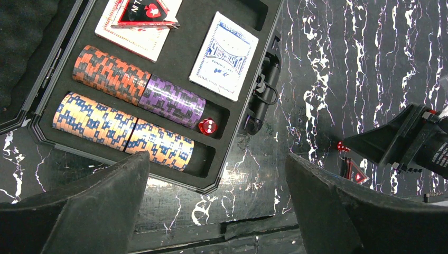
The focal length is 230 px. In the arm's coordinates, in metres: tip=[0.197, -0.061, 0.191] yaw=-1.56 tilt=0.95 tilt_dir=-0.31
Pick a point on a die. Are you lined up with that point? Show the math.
Die: pixel (207, 124)
Spot straight below the gripper: (177, 145)
Gap right in the image: about 0.043 m
Gap up in the image: about 0.025 m
Image right, in the arm's axes = (cos(yaw), sin(yaw)) = (cos(-1.56), sin(-1.56)) = (0.011, -1.000)
Image up, in the arm's axes = (-sin(yaw), cos(yaw)) = (1.000, 0.011)
Move = gap right * image right + gap up * image up = 0.043 * (0.011, -1.000) + 0.025 * (1.000, 0.011) = (0.025, -0.043) m
New position = tip + move = (0.197, -0.061) + (0.025, -0.043) = (0.222, -0.104) m
Distance to move = sqrt(0.025^2 + (-0.043)^2) = 0.050 m
Lined up (within 0.02 m)? 0.050 >= 0.02, so no
